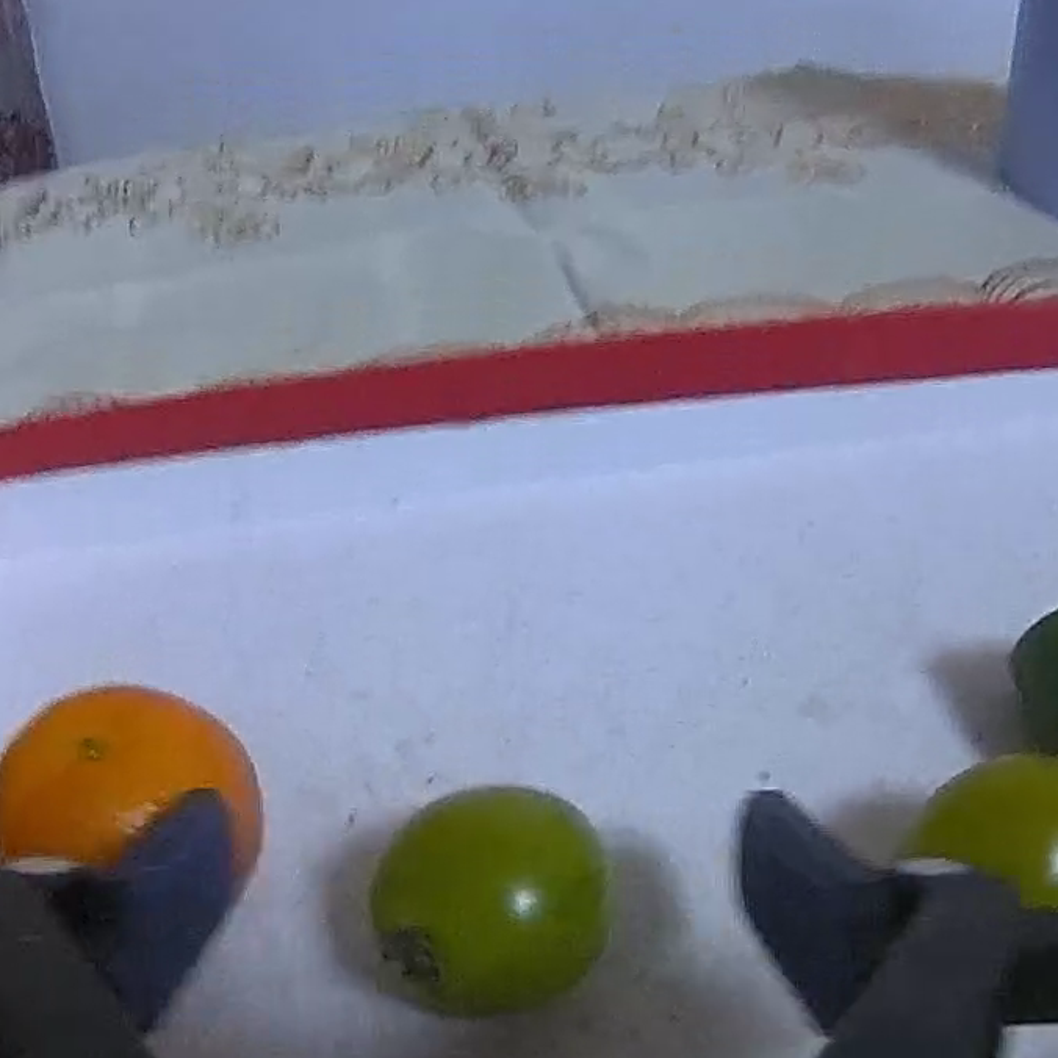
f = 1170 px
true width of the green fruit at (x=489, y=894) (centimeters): 3.4
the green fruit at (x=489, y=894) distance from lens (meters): 0.154
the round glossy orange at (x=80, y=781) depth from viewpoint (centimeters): 16.1
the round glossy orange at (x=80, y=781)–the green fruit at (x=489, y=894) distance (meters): 0.062
